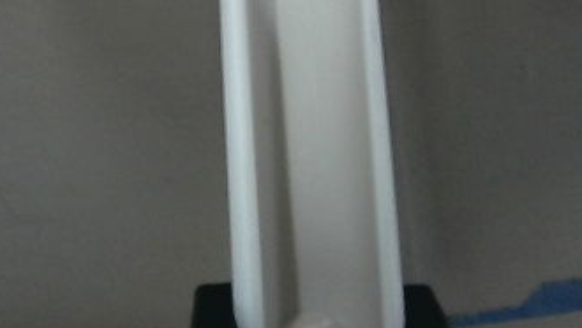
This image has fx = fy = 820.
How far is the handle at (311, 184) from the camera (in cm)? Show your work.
Physical size ≈ 2.9 cm
Endpoints: (230, 189), (392, 180)
Size in the image = √((392 − 230)² + (189 − 180)²) = 162 px
Distance from the camera = focal length × physical size / size in the image = 820 × 2.9 / 162 = 14.7 cm
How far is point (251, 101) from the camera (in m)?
0.150
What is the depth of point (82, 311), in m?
0.243
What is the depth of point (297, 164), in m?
0.152
